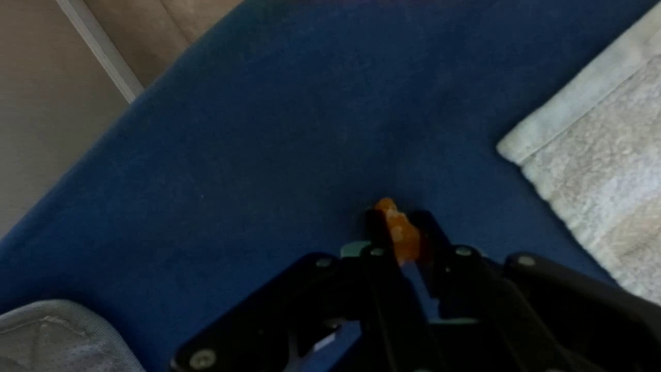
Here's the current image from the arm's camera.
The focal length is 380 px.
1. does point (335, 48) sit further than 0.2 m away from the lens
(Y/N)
N
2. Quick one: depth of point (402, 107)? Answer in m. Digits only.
0.162
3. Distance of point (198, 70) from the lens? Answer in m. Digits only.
0.163
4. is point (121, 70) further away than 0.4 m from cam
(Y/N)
Y
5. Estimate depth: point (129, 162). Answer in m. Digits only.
0.175
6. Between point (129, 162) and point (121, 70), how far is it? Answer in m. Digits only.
0.984
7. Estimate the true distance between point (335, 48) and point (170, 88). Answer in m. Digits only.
0.074
